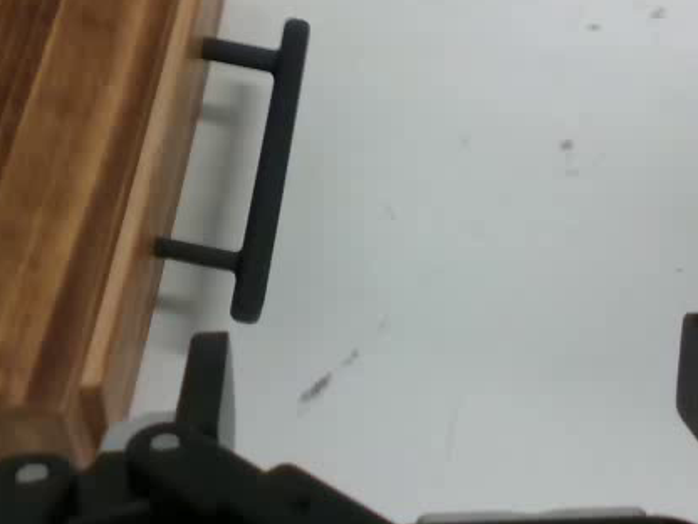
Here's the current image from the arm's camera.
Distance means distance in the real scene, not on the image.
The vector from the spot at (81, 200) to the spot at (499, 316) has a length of 0.241 metres.
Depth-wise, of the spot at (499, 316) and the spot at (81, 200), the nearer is the spot at (81, 200).
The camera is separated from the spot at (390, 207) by 0.567 metres.
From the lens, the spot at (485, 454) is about 0.505 metres away.
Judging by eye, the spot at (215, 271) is 0.532 metres from the camera.
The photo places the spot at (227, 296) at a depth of 0.526 metres.
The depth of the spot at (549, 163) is 0.595 metres.
